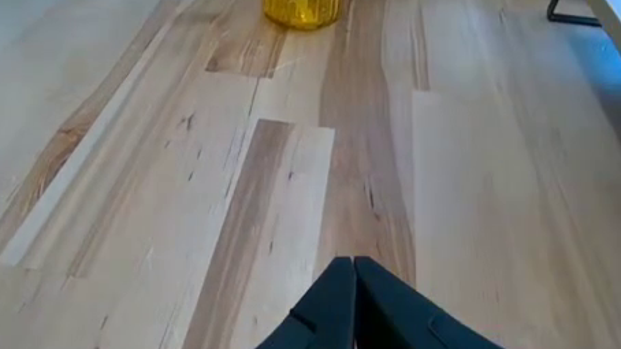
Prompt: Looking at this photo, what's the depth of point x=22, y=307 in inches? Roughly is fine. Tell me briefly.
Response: Close to 7 inches.

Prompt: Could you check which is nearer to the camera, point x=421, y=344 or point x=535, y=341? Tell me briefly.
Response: Point x=421, y=344, I think.

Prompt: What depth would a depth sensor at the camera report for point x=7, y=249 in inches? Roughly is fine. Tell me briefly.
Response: I'd say 7 inches.

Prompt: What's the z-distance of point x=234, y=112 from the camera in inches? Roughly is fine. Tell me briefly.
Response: Close to 10 inches.

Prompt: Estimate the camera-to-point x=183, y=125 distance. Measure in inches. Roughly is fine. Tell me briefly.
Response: 10 inches.

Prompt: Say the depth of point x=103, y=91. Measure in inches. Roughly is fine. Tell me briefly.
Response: It's roughly 11 inches from the lens.

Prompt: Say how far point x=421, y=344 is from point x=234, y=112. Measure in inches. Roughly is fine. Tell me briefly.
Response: Estimated: 8 inches.

